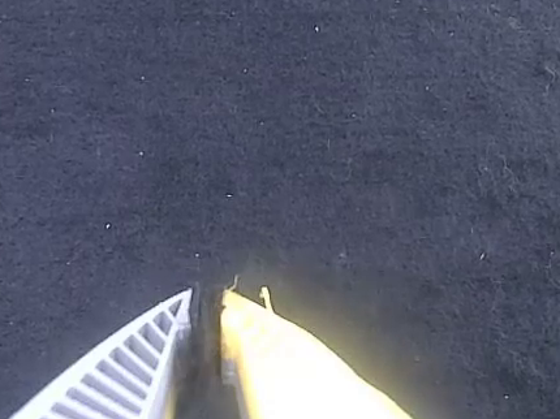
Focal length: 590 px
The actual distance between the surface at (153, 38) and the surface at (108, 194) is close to 63 mm.
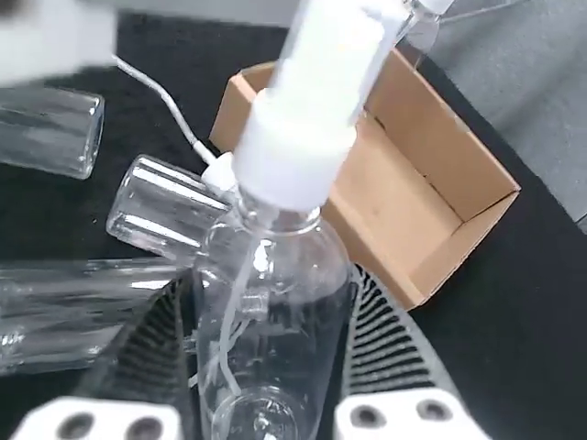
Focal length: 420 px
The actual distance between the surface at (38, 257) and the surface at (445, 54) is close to 544 mm.
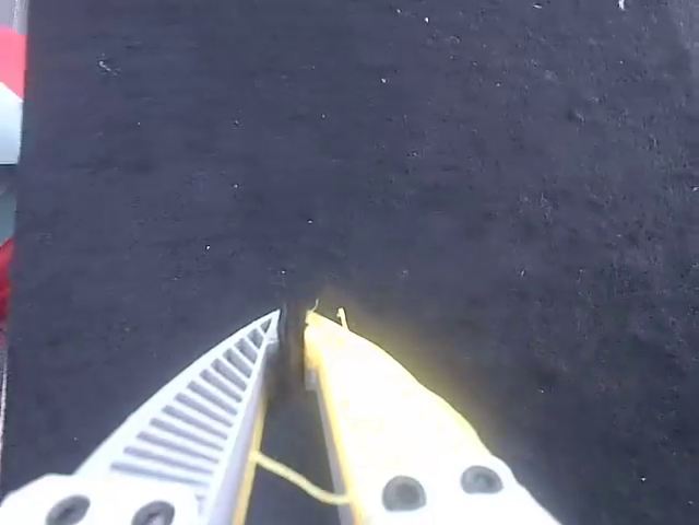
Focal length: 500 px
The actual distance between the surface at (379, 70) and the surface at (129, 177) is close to 118 mm.
